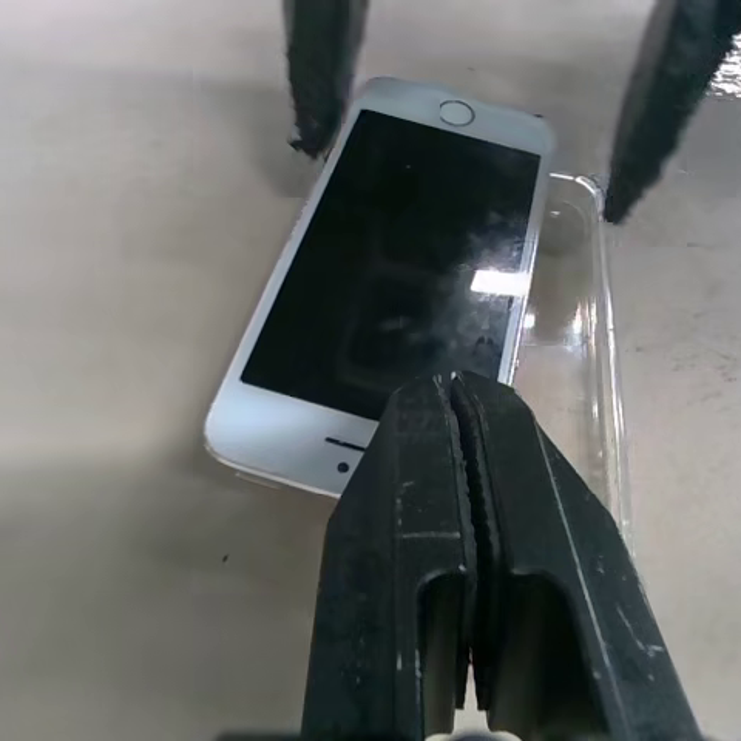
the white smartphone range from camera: 12.6 centimeters
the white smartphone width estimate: 5.3 centimeters
